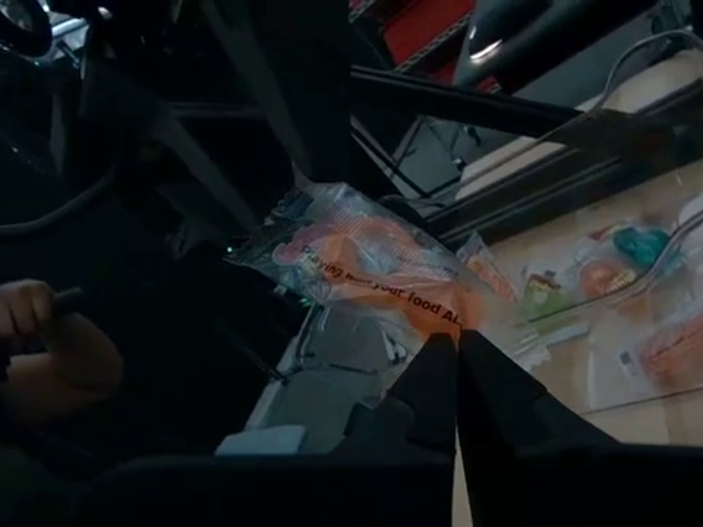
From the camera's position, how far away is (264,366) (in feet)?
7.627

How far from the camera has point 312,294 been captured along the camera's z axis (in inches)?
4.73

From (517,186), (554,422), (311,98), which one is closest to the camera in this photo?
(554,422)

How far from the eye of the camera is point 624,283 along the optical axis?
0.272 meters

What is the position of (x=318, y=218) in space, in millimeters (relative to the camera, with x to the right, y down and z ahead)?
(-8, -12, 128)

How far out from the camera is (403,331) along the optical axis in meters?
0.114

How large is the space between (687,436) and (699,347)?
4.5cm

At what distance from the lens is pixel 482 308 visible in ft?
0.389

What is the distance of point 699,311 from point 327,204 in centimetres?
20.8

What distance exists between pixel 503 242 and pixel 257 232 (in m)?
0.324

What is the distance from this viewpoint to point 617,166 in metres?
0.337

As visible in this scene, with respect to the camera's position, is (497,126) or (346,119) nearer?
(346,119)

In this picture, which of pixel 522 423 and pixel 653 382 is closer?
pixel 522 423

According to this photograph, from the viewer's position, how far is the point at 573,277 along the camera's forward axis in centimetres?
30.6

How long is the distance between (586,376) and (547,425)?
228 millimetres

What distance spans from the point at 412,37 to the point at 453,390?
2548mm

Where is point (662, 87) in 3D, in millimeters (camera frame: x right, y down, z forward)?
(278, -158, 396)

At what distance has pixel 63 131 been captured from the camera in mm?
182

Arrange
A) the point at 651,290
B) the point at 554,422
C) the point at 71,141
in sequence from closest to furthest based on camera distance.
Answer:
the point at 554,422 → the point at 71,141 → the point at 651,290

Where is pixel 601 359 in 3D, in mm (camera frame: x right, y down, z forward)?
(142, 55, 256)

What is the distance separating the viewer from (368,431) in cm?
6.2

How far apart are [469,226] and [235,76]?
311mm

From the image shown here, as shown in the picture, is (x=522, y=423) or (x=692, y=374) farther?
(x=692, y=374)
